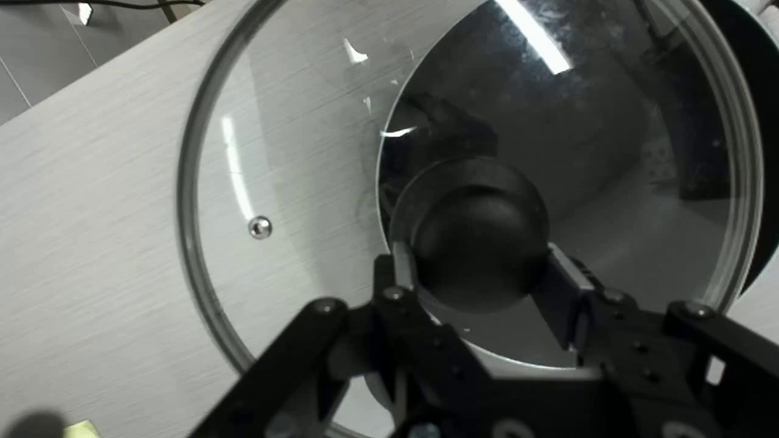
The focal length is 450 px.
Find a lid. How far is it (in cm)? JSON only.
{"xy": [585, 90], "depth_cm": 20.1}
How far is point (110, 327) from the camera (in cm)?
45.3
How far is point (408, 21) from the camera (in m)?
0.348
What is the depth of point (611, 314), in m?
0.118
